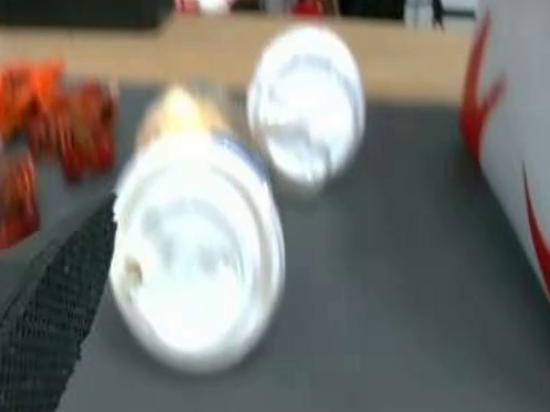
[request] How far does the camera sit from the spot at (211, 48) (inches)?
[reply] The spot at (211, 48) sits about 26.3 inches away.
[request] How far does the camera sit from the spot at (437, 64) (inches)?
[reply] The spot at (437, 64) sits about 24.2 inches away.
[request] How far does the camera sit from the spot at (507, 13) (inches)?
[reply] The spot at (507, 13) sits about 12.7 inches away.
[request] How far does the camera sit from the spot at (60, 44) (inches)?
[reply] The spot at (60, 44) sits about 27.0 inches away.
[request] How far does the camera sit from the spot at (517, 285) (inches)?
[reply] The spot at (517, 285) sits about 12.6 inches away.
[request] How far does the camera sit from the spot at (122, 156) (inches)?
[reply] The spot at (122, 156) sits about 17.9 inches away.
